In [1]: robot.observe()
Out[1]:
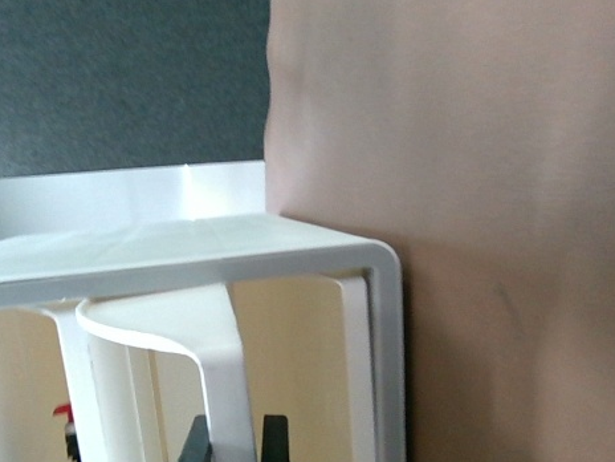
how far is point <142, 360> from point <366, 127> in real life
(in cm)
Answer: 17.4 cm
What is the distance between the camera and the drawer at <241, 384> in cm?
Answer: 14.3 cm
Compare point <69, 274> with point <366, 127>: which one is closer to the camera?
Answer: point <69, 274>
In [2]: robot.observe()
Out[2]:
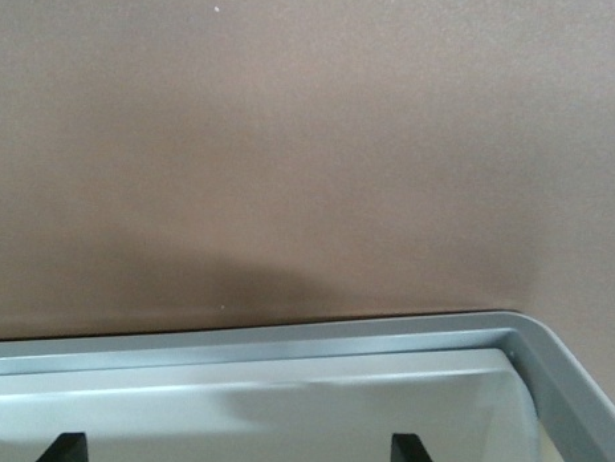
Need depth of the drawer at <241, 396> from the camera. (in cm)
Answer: 18.5 cm
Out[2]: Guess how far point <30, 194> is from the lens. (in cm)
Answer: 17.4 cm
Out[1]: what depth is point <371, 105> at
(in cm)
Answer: 28.7 cm
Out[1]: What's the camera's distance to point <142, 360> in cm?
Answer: 24.3 cm
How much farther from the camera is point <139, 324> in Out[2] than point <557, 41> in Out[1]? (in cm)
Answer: 5.8 cm
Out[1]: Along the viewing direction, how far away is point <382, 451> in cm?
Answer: 26.0 cm
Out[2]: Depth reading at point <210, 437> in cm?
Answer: 19.5 cm
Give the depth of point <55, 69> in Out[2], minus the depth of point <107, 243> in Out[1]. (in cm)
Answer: -18.4 cm
